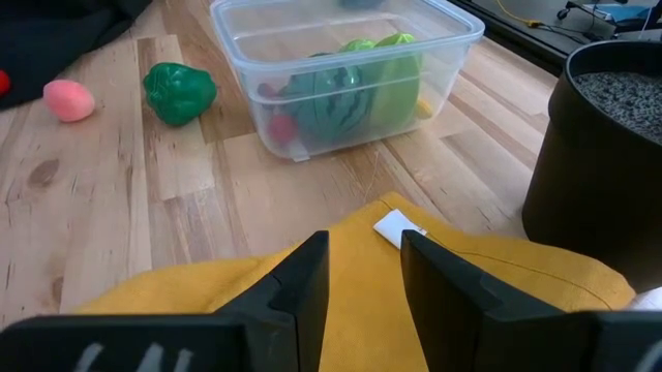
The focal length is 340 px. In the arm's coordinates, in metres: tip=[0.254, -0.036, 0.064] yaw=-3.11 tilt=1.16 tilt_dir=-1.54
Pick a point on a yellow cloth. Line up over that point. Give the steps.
Yellow cloth: at (370, 339)
Where the gripper would land: (356, 338)
Offset right in the picture ≈ 0.007 m
Offset up in the picture ≈ 0.000 m
Picture right, in the arm's axes = (cos(yaw), sin(yaw)) = (cos(-3.11), sin(-3.11)) = (-1.000, -0.032)
Picture up, in the arm's axes = (-sin(yaw), cos(yaw)) = (0.032, -1.000)
Move = offset right × picture right + offset up × picture up = 0.007 × (-1.000, -0.032) + 0.000 × (0.032, -1.000) = (-0.007, 0.000) m
Target = tip + move = (0.254, -0.036) + (-0.007, 0.000) = (0.247, -0.036) m
Length of the move = √((-0.007)² + 0.000²) = 0.007 m
Lined up before the move (within 0.02 m)? 0.007 < 0.02, so yes
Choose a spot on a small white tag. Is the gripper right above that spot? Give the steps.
Small white tag: at (394, 223)
Where the gripper would land: (356, 338)
Offset right in the picture ≈ 0.024 m
Offset up in the picture ≈ 0.060 m
Picture right, in the arm's axes = (cos(yaw), sin(yaw)) = (cos(-3.11), sin(-3.11)) = (-1.000, -0.032)
Picture up, in the arm's axes = (-sin(yaw), cos(yaw)) = (0.032, -1.000)
Move = offset right × picture right + offset up × picture up = 0.024 × (-1.000, -0.032) + 0.060 × (0.032, -1.000) = (-0.022, -0.061) m
Target = tip + move = (0.254, -0.036) + (-0.022, -0.061) = (0.232, -0.097) m
Length of the move = √((-0.022)² + (-0.061)²) = 0.065 m
Lined up (within 0.02 m)? 0.065 ≥ 0.02, so no
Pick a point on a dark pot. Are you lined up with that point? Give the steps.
Dark pot: at (592, 213)
Where the gripper would land: (356, 338)
Offset right in the picture ≈ 0.110 m
Offset up in the picture ≈ 0.041 m
Picture right, in the arm's axes = (cos(yaw), sin(yaw)) = (cos(-3.11), sin(-3.11)) = (-1.000, -0.032)
Picture up, in the arm's axes = (-sin(yaw), cos(yaw)) = (0.032, -1.000)
Move = offset right × picture right + offset up × picture up = 0.110 × (-1.000, -0.032) + 0.041 × (0.032, -1.000) = (-0.109, -0.045) m
Target = tip + move = (0.254, -0.036) + (-0.109, -0.045) = (0.145, -0.081) m
Length of the move = √((-0.109)² + (-0.045)²) = 0.118 m
Lined up (within 0.02 m)? 0.118 ≥ 0.02, so no
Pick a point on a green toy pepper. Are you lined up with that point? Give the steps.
Green toy pepper: at (180, 87)
Where the gripper would land: (356, 338)
Offset right in the picture ≈ -0.128 m
Offset up in the picture ≈ 0.170 m
Picture right, in the arm's axes = (cos(yaw), sin(yaw)) = (cos(-3.11), sin(-3.11)) = (-1.000, -0.032)
Picture up, in the arm's axes = (-sin(yaw), cos(yaw)) = (0.032, -1.000)
Move = offset right × picture right + offset up × picture up = -0.128 × (-1.000, -0.032) + 0.170 × (0.032, -1.000) = (0.133, -0.166) m
Target = tip + move = (0.254, -0.036) + (0.133, -0.166) = (0.387, -0.202) m
Length of the move = √(0.133² + (-0.166)²) = 0.213 m
Lined up (within 0.02 m)? 0.213 ≥ 0.02, so no
